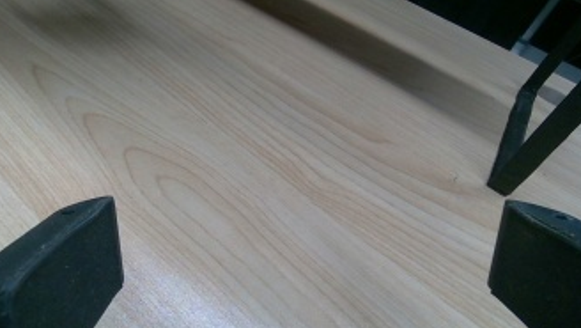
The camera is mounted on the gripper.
Operator: delta depth the spot at pixel (x=139, y=254) vs the spot at pixel (x=66, y=270)?
Robot: 0.097 meters
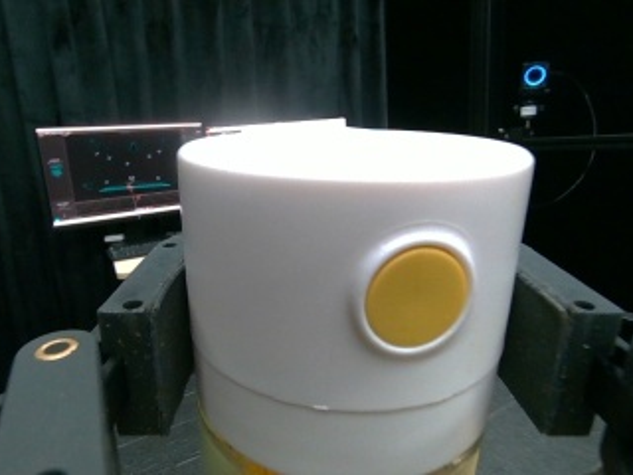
Operator: delta depth the spot at pixel (x=501, y=40) vs the spot at pixel (x=618, y=196)?
Robot: 0.201 meters
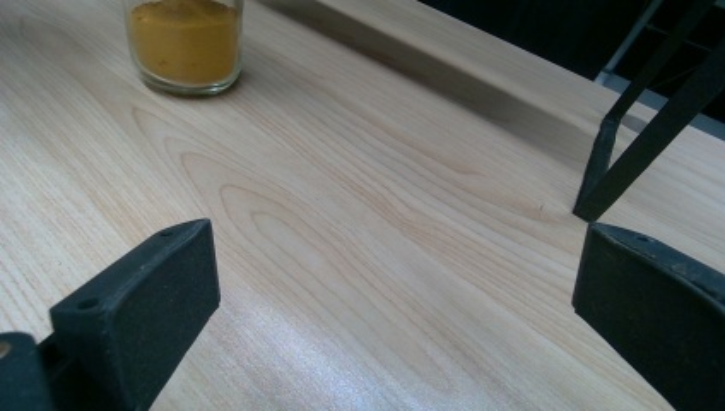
Operator: delta depth the spot at pixel (x=399, y=346) vs the spot at pixel (x=681, y=314)?
Robot: 0.101 meters
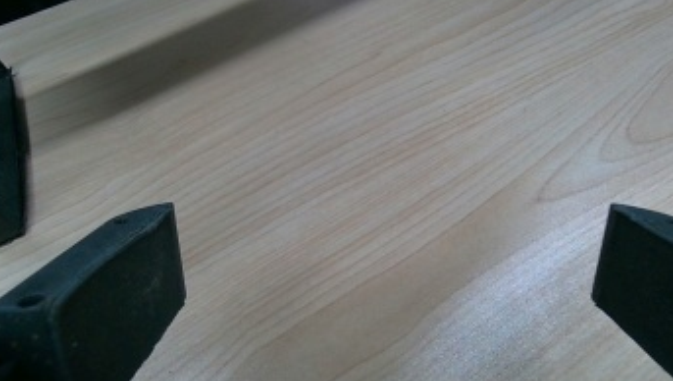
Operator: delta depth the spot at pixel (x=44, y=87) vs the spot at pixel (x=407, y=319)?
Robot: 0.202 meters
